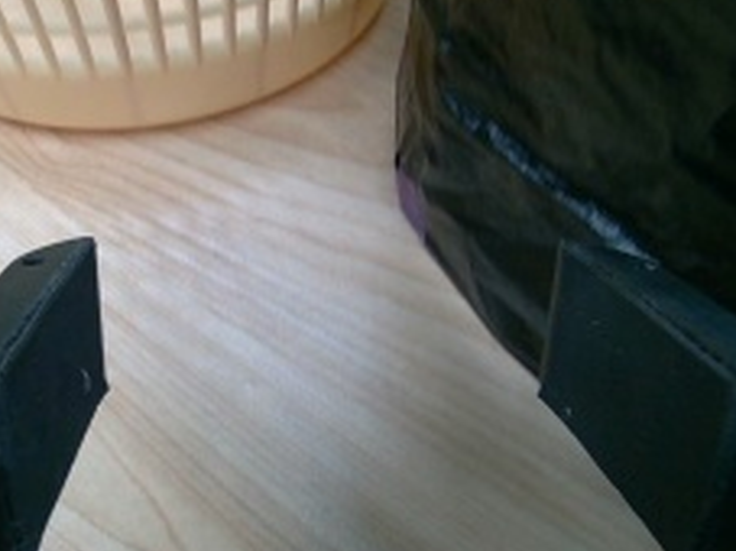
Question: How far away does the surface at x=147, y=364 sit from the point where this was shot (centimetres)? Just the number.
Answer: 16.3

Question: What's the z-distance of the surface at x=115, y=234 from the camera (centimetres)? Just the number.
Answer: 18.2

Question: Tell me the distance between the surface at x=147, y=364 and the surface at x=192, y=513. (Unit: centimetres) Just the number.
Answer: 3.7

